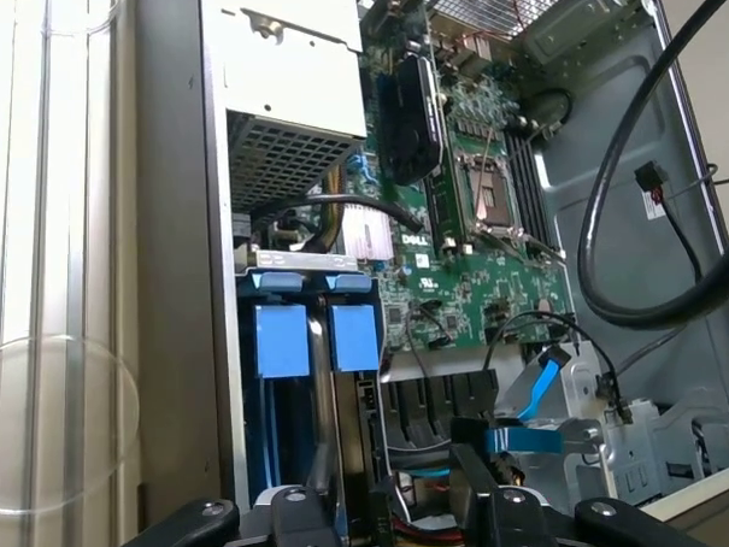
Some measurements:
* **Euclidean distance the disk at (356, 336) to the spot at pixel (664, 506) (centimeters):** 19.9
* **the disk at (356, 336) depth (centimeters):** 18.9
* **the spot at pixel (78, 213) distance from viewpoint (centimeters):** 29.3
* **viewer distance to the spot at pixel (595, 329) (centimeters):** 47.0
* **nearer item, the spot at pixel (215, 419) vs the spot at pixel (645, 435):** spot at pixel (215, 419)
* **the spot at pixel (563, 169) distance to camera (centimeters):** 50.9
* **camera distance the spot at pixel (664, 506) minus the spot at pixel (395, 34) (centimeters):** -14.8
